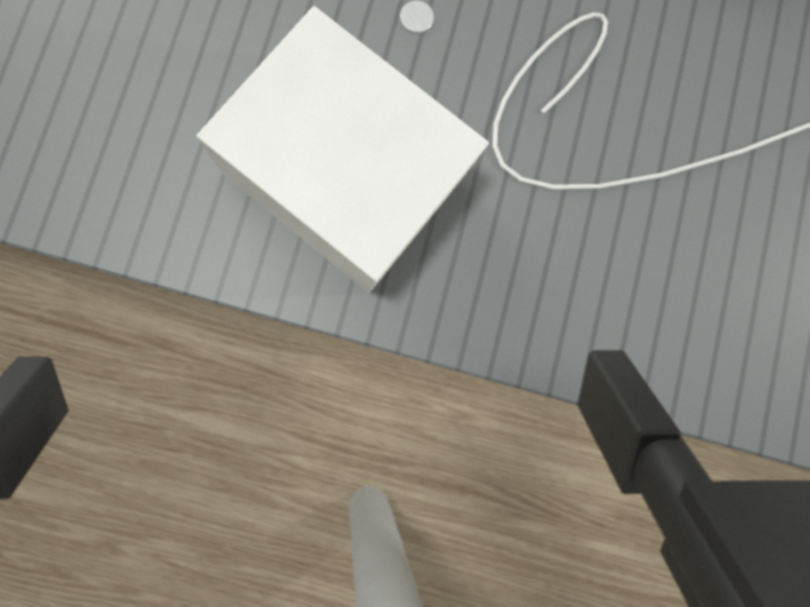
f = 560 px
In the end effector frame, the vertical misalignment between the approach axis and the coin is 4.5 centimeters up.
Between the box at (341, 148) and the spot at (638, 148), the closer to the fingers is the box.
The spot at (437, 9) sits 39.7 centimeters from the gripper's fingertips.
